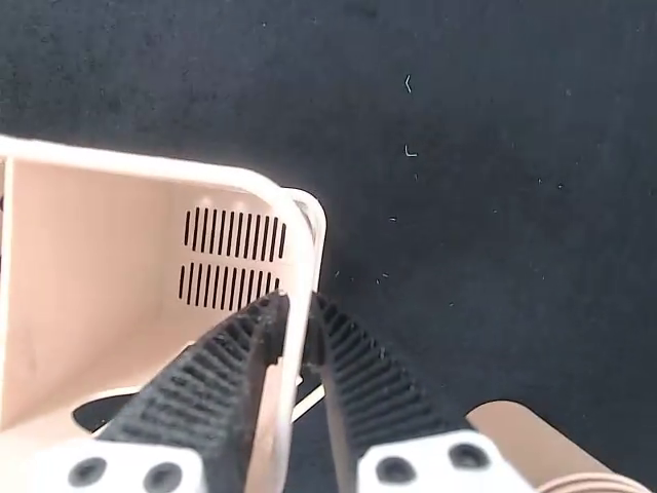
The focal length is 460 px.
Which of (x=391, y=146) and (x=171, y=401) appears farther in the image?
(x=391, y=146)

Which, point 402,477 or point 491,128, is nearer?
point 402,477

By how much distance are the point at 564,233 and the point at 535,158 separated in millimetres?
45

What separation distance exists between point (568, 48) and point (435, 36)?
0.237 feet

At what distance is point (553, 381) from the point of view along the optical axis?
265 millimetres

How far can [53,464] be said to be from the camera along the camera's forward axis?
0.240 ft

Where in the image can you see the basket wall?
(297, 221)

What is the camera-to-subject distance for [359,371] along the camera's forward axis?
102 mm

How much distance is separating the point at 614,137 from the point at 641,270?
0.08 m

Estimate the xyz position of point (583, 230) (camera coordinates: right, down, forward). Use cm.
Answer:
(13.6, -0.9, 25.8)

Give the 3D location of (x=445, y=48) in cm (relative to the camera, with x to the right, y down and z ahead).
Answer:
(5.6, -10.5, 24.6)

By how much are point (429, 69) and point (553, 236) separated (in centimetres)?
11.4

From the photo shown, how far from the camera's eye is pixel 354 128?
0.810 feet

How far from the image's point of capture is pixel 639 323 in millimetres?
264

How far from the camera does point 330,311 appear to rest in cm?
12.4

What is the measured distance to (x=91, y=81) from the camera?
239 millimetres

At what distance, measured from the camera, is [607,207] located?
25.8 centimetres
